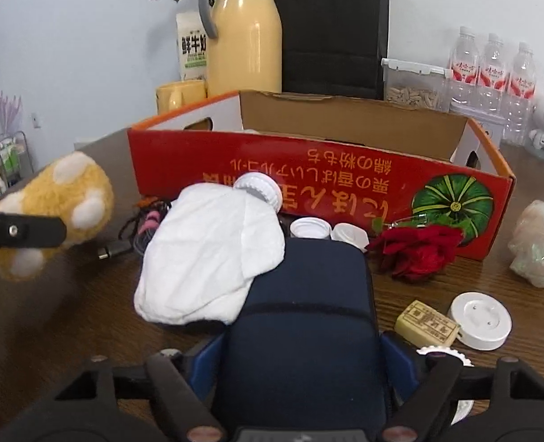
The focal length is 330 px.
(1) depth of point (297, 233) relative to point (138, 351), how much more
Give it in metres. Return JSON.
Solution: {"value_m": 0.075}
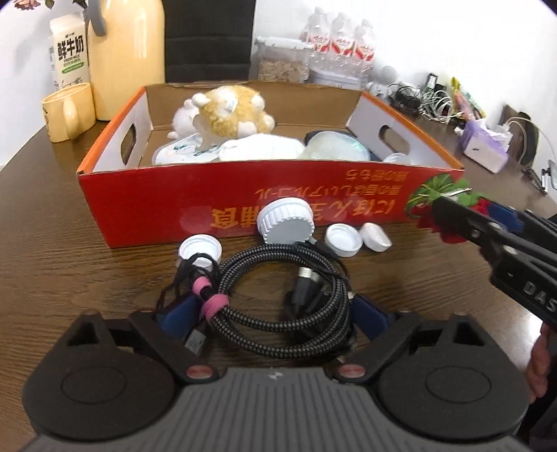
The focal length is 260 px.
(2) depth of point (455, 288) relative to point (182, 315), how much more
Give it in metres. Return JSON.
Solution: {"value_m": 0.074}
